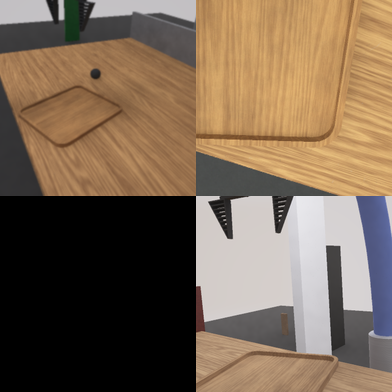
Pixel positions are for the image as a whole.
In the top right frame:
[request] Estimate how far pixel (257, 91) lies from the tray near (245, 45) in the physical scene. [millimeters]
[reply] 54 mm
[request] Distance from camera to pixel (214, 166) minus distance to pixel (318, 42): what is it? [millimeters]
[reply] 982 mm
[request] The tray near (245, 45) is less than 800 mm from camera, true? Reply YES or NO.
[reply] YES
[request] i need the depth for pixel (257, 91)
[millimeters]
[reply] 391 mm
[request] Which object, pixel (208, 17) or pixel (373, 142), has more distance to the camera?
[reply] Pixel (373, 142)
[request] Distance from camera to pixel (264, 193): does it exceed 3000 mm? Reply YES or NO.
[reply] NO
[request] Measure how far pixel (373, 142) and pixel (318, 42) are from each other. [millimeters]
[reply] 145 mm
